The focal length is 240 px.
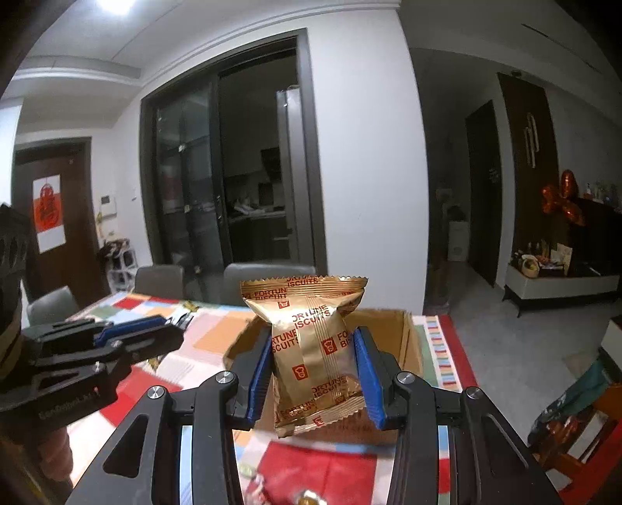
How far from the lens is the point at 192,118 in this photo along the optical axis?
1.427 metres

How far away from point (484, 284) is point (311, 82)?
267.0cm

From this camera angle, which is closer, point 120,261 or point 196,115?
point 196,115

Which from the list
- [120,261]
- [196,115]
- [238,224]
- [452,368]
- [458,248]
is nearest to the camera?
[452,368]

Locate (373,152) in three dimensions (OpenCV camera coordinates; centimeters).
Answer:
(32.0, -62.4, 117.0)

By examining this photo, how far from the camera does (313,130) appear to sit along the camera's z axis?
1.199 metres

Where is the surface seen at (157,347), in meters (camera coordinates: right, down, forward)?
(-0.093, 0.047, 0.114)

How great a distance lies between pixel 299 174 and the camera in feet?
4.787

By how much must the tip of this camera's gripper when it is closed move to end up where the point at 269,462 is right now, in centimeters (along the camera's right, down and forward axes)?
(-6.5, 23.7, 11.9)

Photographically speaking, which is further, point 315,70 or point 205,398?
point 315,70

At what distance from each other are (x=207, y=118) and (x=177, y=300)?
4.587ft

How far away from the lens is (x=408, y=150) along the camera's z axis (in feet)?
3.675

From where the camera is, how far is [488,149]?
1971 mm

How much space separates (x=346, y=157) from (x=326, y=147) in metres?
0.124

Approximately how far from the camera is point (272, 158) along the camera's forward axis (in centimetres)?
340.6

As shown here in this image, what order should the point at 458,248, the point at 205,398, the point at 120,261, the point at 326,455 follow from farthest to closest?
the point at 458,248 → the point at 120,261 → the point at 326,455 → the point at 205,398

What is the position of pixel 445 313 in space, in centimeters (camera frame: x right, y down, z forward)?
(95.2, 33.5, 153.8)

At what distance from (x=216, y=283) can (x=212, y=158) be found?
3.241 feet

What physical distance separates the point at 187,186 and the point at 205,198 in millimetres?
223

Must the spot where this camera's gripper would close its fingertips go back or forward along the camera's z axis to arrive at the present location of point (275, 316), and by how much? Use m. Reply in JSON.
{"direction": "back", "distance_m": 0.022}

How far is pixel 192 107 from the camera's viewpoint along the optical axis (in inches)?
54.98

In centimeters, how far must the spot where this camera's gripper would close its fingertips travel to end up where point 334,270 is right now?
132.8

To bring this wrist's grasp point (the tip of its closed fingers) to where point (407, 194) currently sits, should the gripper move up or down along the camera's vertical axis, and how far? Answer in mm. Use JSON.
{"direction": "up", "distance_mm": 436}

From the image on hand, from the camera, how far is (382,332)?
1.168 feet

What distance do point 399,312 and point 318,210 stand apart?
3.584 ft

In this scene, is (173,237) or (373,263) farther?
(173,237)

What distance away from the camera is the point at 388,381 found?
0.076 meters
